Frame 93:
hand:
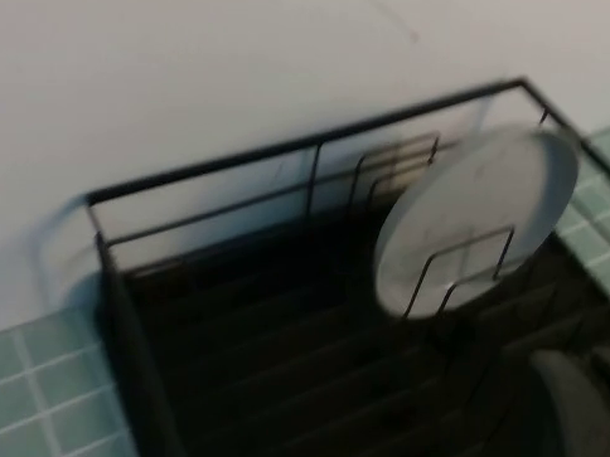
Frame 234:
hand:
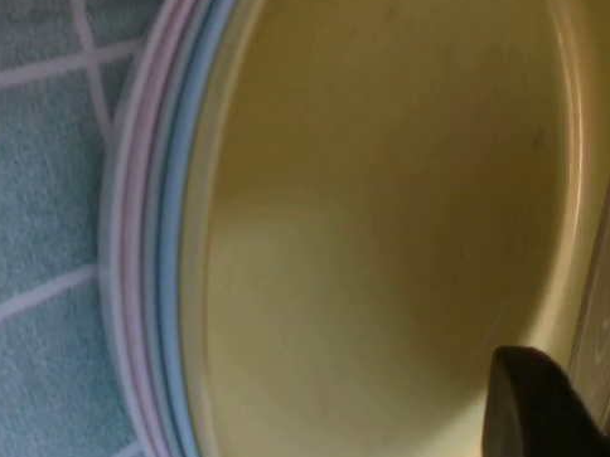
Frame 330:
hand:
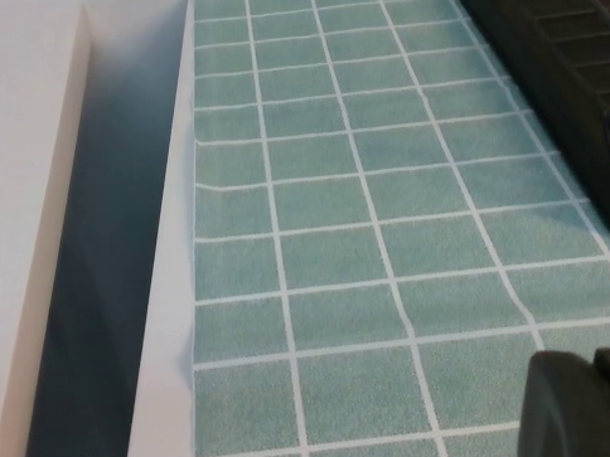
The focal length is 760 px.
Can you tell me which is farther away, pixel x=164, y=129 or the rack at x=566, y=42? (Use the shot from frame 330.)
Pixel x=164, y=129
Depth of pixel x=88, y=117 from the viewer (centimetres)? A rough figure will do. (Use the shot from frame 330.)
Approx. 66 cm
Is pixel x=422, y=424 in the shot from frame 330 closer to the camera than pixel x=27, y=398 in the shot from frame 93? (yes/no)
Yes
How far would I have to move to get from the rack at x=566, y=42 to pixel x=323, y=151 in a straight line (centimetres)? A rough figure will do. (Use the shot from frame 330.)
Approx. 17 cm
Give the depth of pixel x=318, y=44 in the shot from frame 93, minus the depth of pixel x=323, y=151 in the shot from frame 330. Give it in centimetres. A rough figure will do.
11 cm
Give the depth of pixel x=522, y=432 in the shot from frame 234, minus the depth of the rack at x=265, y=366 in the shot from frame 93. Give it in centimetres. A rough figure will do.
-53 cm
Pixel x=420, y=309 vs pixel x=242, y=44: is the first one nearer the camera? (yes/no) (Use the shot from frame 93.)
No
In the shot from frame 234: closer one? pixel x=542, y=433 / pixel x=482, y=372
Pixel x=542, y=433
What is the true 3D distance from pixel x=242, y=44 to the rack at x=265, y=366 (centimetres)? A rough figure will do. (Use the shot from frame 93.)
Approx. 26 cm
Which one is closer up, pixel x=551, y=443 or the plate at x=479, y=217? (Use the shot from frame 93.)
Pixel x=551, y=443
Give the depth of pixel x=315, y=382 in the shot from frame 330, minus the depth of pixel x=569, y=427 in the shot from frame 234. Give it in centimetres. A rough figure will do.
23 cm
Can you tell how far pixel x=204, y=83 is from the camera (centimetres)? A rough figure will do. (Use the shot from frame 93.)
Approx. 52 cm
